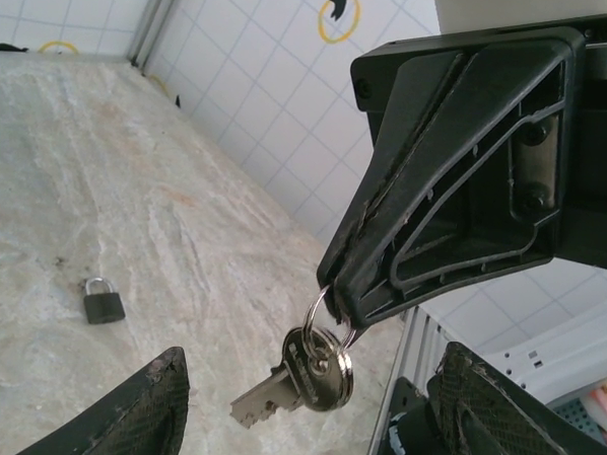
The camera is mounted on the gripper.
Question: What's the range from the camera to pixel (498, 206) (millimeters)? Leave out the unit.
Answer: 115

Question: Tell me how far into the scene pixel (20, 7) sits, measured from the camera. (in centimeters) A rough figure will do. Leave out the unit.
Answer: 57

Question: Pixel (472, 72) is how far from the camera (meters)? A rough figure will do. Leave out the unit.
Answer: 0.10

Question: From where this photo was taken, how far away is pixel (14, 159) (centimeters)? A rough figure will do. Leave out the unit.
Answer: 45

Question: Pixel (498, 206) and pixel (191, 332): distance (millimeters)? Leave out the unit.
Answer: 386

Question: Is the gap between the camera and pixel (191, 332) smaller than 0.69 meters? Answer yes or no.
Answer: Yes

